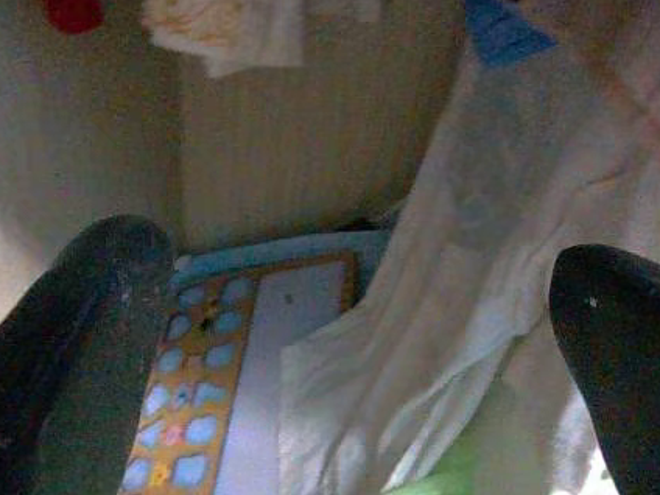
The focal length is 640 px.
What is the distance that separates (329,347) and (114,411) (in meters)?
0.458

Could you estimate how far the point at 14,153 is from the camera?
1.189 ft

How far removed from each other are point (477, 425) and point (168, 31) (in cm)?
27.1

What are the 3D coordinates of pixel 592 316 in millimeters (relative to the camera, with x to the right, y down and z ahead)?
(37, 10, 91)

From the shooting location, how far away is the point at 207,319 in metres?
0.628

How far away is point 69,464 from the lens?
0.065 metres

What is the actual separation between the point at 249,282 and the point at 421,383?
327 millimetres

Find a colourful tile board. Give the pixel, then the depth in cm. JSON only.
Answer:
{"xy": [209, 393], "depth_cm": 56.0}

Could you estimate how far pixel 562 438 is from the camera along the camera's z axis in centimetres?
23.6

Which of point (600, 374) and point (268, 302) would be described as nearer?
point (600, 374)

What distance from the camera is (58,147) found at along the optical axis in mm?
399

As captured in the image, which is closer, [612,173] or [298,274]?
[612,173]

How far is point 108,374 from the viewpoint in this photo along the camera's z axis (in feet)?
0.244

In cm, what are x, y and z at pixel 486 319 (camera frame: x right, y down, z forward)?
(7.2, 3.3, 29.4)

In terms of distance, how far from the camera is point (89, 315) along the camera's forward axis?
0.071 metres

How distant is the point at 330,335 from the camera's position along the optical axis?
538 mm

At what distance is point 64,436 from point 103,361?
0.035ft
